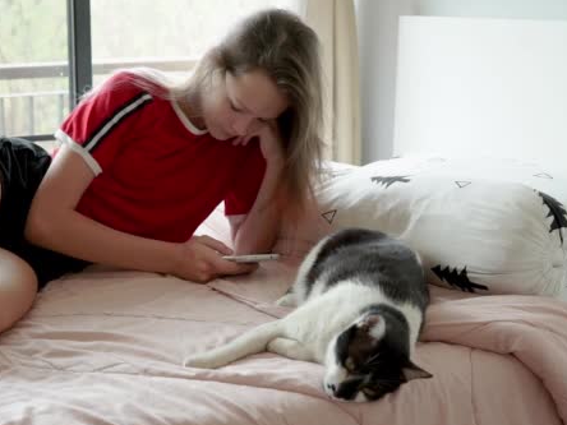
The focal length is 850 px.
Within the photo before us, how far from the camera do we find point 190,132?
6.25 feet

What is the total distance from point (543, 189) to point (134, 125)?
0.90m

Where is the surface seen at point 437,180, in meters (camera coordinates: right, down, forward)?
(0.34, -0.07, 1.91)

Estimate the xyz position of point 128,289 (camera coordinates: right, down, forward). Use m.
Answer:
(-0.32, 0.16, 1.74)

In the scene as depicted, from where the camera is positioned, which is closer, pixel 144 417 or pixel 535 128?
pixel 144 417

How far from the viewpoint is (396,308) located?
1.49 m

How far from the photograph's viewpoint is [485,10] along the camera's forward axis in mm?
2473

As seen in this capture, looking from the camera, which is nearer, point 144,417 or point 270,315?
point 144,417

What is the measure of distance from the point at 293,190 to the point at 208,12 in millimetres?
1601

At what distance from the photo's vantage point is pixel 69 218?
1754 mm

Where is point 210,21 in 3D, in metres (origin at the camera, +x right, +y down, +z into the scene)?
(-0.29, -0.75, 3.29)

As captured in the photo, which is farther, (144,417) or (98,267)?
(98,267)

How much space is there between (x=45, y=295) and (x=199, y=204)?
17.1 inches

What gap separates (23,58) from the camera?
3.03 meters

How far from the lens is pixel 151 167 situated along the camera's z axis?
1.89 metres

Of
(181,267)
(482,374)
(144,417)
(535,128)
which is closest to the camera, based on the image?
(144,417)

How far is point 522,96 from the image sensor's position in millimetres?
2260

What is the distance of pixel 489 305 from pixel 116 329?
0.69 metres

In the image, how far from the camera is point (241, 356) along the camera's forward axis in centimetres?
145

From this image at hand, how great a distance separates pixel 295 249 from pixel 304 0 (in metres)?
1.18

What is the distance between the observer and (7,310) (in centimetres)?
150

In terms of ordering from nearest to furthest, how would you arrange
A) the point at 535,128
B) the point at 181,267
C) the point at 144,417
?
the point at 144,417
the point at 181,267
the point at 535,128

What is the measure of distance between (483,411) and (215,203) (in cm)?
83
